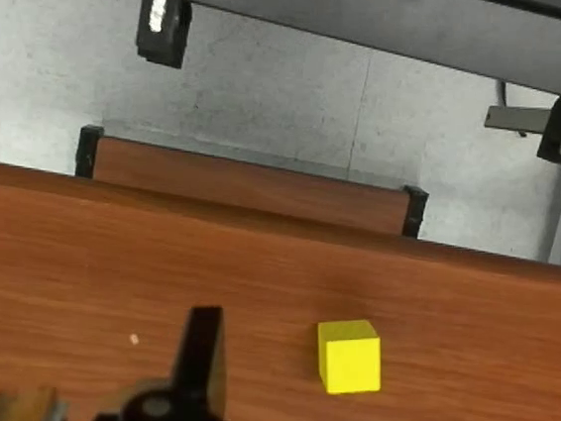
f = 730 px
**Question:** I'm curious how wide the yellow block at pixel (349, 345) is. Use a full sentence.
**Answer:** Width-wise, the yellow block at pixel (349, 345) comes in at 34 mm.

